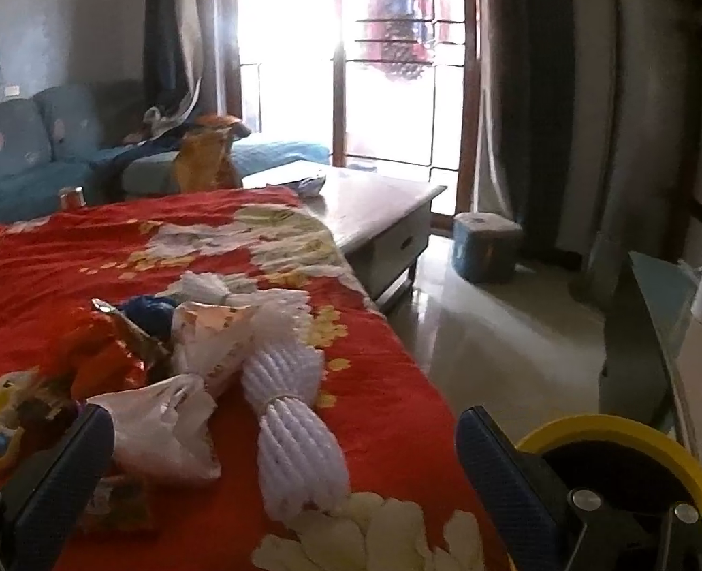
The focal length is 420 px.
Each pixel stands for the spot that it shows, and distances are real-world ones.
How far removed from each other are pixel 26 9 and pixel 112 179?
1.793m

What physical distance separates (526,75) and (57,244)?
74.86 inches

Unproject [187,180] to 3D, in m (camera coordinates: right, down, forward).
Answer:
(-0.455, -0.301, 1.093)

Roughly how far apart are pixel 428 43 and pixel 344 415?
2.417 meters

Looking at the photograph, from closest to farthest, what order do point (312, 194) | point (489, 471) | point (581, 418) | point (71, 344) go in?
point (489, 471), point (71, 344), point (581, 418), point (312, 194)

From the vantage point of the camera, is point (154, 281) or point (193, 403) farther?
point (154, 281)

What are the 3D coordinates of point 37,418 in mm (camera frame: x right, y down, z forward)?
(-204, 89, 208)

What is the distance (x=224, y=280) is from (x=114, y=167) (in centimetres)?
200.4

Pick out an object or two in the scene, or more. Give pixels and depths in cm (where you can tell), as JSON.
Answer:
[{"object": "white plastic bag", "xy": [161, 433], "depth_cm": 19.0}, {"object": "coffee table", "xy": [378, 202], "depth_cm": 136.4}, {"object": "white foam net sleeve", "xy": [300, 440]}, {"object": "small blue stool", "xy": [484, 242], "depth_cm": 175.9}, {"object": "yellow-rimmed black bin", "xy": [624, 474], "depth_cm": 36.5}, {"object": "glass TV stand", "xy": [698, 338]}]

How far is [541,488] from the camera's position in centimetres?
7.4

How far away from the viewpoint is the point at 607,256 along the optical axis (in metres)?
1.591

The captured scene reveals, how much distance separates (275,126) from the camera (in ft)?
8.947

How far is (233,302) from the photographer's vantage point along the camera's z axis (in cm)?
35.0

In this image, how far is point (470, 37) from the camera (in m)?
1.943

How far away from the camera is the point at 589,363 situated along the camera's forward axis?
1310 millimetres

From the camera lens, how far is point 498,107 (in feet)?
5.657

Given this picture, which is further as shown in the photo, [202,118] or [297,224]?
[202,118]

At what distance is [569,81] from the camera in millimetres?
1614
